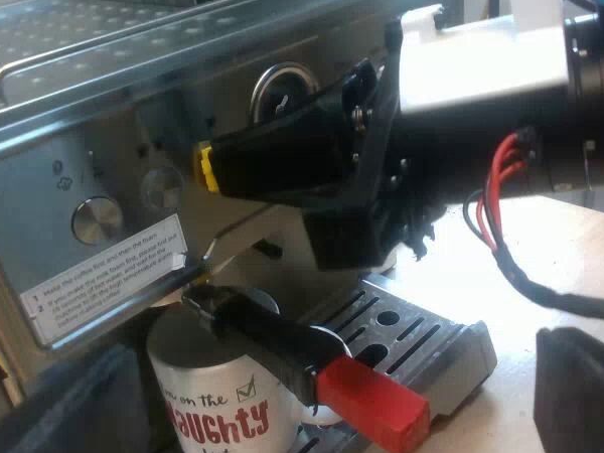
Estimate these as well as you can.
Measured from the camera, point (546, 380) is 0.111 m away.
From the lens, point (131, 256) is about 0.254 m away.
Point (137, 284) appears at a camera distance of 0.260 m.
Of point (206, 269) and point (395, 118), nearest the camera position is point (395, 118).
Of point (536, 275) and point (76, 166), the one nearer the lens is point (76, 166).
